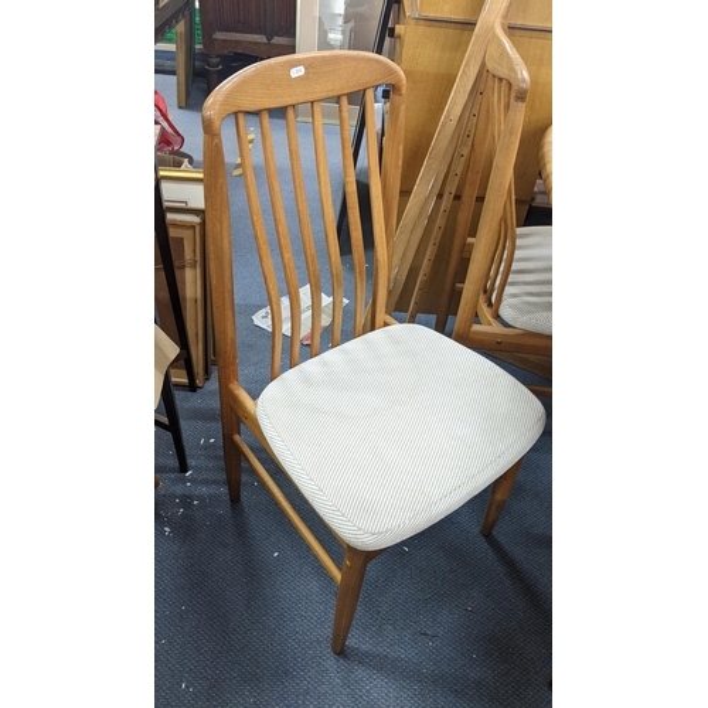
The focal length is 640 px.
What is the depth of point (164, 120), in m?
2.041
